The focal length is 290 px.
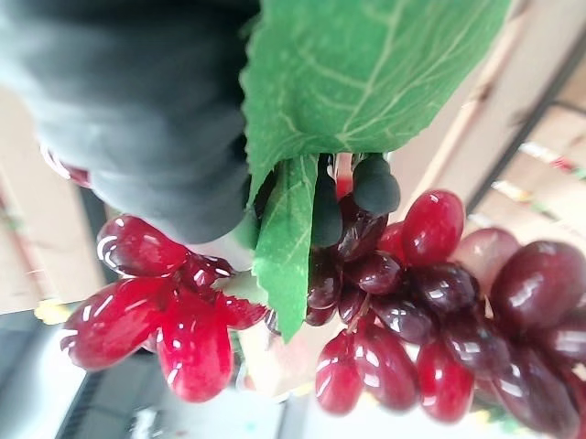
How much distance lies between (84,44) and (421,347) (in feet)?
0.453

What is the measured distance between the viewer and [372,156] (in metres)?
0.110

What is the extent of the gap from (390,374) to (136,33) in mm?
131

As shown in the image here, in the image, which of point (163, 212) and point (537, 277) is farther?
point (537, 277)

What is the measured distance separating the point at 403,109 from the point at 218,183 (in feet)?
0.168

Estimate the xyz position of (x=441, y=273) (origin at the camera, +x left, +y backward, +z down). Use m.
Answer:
(-0.064, -0.115, 0.016)

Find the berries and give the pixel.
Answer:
[430, 311]

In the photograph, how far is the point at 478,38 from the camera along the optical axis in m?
0.062

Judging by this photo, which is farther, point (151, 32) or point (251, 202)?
point (251, 202)

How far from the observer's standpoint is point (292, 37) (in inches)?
1.88

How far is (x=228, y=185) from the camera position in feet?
0.212

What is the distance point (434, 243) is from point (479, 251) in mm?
19

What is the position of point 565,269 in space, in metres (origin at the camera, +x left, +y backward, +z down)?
(-0.103, -0.103, 0.013)

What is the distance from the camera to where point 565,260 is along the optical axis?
10.5cm

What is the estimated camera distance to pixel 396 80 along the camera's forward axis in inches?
2.48

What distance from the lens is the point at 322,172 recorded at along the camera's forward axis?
10.8cm

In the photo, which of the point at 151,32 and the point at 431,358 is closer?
the point at 151,32

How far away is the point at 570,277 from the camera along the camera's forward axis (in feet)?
0.337
